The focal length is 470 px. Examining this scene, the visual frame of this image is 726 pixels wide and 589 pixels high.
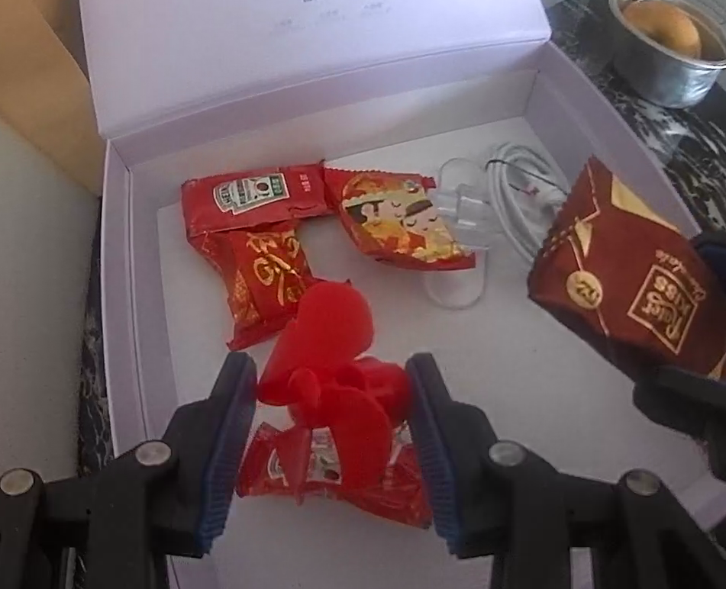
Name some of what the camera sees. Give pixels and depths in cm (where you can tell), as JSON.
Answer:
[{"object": "bun", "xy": [667, 24], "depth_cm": 21.9}, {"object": "red packet", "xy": [348, 481]}, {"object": "coiled white cable", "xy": [516, 191]}, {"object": "red plastic fan propeller", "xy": [333, 358], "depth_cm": 10.9}, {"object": "open pale lilac box", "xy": [585, 130], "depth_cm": 20.2}]

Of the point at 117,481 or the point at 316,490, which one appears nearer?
the point at 117,481

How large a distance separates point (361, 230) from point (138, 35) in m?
0.13

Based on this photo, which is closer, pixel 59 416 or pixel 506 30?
pixel 59 416

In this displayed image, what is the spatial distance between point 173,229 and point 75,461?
0.407 ft

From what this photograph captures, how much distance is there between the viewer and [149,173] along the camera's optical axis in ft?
0.66

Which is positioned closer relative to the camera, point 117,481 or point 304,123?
point 117,481

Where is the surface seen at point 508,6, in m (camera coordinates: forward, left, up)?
(0.192, -0.075, 0.140)

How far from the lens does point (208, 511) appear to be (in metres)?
0.07

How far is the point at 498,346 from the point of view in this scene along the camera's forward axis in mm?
194

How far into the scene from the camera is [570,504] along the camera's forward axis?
7.3cm

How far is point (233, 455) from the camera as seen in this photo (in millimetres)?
90

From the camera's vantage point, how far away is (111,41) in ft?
0.54

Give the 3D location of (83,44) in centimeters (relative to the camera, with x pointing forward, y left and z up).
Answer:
(16.8, 13.1, 11.4)

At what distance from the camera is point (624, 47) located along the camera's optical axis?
241 mm

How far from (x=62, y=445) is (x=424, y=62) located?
0.24m

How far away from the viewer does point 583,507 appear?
0.07 meters

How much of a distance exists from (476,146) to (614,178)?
0.14 meters
